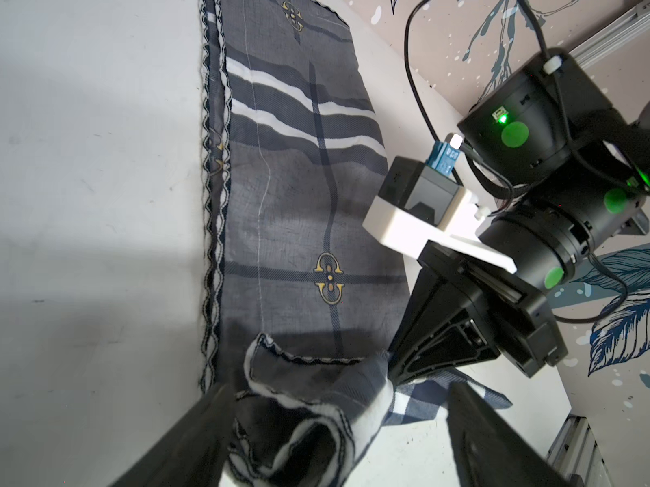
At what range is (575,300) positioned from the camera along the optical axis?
58.2 cm

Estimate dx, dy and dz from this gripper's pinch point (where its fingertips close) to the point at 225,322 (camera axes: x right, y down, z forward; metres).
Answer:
(-0.064, -0.006, 0.069)

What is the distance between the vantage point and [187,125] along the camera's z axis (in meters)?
0.193

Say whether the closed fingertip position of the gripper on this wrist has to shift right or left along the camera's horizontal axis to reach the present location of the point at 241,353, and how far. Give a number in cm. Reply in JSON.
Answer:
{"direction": "left", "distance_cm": 5.5}

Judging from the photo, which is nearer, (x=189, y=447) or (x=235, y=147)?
(x=189, y=447)

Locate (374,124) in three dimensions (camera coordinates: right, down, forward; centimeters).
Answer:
(6.1, -13.7, 32.8)

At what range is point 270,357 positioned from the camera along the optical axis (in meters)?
0.171

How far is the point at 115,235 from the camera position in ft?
0.483

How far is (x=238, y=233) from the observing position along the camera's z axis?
187 mm

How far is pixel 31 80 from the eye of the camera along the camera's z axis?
14.7cm

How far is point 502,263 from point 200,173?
0.197 metres

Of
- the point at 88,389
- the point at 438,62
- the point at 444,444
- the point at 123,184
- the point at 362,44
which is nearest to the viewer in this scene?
the point at 88,389

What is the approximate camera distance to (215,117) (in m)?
0.208

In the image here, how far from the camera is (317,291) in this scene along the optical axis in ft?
0.680

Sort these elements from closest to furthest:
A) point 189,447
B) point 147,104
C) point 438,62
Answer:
point 189,447
point 147,104
point 438,62

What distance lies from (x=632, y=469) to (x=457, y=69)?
86.5 centimetres

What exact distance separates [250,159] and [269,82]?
8.8cm

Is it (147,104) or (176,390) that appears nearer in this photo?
(176,390)

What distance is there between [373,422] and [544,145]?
0.182 meters

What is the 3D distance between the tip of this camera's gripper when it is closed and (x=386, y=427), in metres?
0.153

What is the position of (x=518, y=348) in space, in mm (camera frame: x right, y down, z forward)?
(118, 60, 159)

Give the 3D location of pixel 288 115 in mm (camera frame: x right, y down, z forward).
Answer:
(-33, -112, 255)

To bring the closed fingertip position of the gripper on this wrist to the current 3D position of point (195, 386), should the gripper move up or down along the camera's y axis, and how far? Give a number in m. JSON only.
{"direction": "down", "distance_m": 0.020}

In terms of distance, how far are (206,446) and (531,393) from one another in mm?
524

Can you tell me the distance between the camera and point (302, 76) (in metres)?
0.285

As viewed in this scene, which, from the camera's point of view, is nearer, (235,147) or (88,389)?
(88,389)
